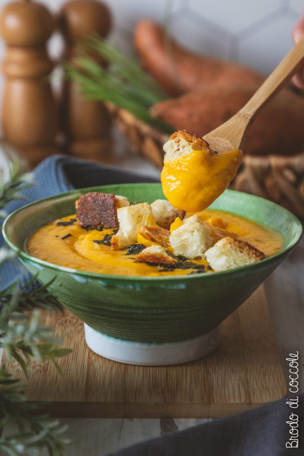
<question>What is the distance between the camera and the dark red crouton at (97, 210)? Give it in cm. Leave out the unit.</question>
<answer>53.2</answer>
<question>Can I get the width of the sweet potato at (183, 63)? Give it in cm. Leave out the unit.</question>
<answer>5.3</answer>
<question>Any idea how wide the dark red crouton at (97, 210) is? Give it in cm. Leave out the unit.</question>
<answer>2.6</answer>
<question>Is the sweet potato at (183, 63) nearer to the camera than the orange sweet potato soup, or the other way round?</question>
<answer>orange sweet potato soup</answer>
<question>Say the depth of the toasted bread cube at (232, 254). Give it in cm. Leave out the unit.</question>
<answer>46.5</answer>
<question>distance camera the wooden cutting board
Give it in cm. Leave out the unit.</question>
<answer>48.5</answer>
